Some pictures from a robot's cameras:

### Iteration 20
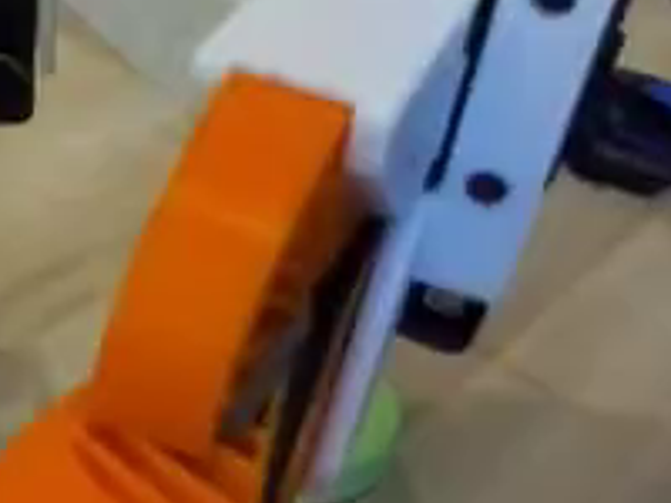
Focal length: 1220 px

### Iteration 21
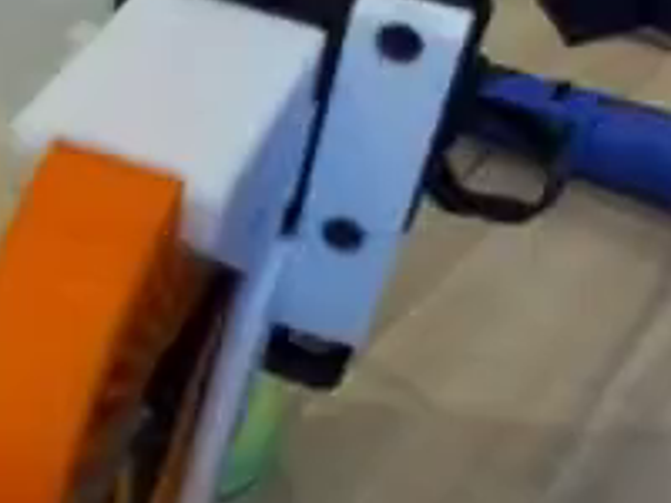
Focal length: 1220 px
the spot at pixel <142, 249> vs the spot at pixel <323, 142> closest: spot at pixel <142, 249>
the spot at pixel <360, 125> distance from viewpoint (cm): 21.6
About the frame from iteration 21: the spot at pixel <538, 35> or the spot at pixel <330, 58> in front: spot at pixel <330, 58>
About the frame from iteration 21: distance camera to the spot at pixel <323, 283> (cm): 23.6
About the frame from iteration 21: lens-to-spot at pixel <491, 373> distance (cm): 52.0
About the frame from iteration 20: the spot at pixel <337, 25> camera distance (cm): 19.7
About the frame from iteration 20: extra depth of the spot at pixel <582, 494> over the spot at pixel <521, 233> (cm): 20.6
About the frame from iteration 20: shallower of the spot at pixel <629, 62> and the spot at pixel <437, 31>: spot at pixel <437, 31>
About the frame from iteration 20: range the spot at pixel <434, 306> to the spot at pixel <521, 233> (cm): 3.3
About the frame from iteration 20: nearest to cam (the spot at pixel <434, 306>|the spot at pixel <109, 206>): spot at pixel <434, 306>
